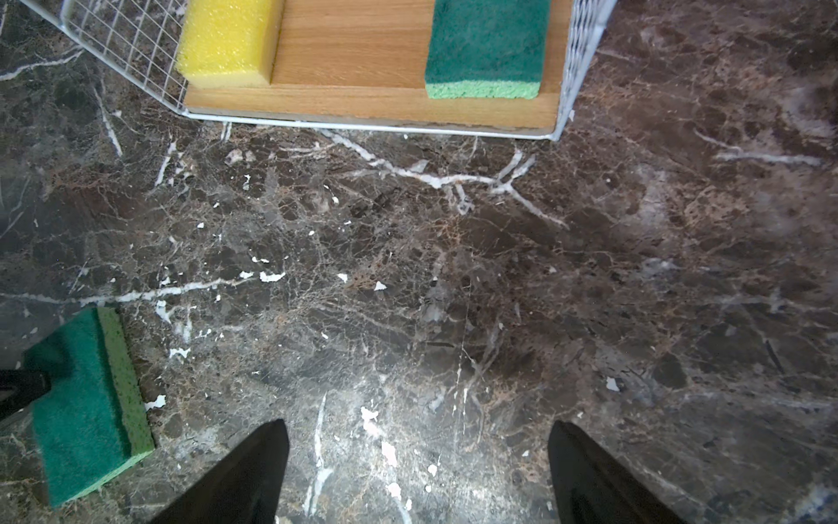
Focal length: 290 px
To line the gripper up with the green sponge at (487, 35) in its own frame, it must move 126 millimeters up.
Pointing the fingers straight at the yellow sponge at (231, 29) calls for a shift of 139 millimeters left and 139 millimeters up.
The approach-axis offset between the TCP and the yellow sponge at (231, 29) is 206 millimeters.
Moving straight along its axis, the tool tip reaches the level of the green sponge at (487, 35) after 152 millimeters.
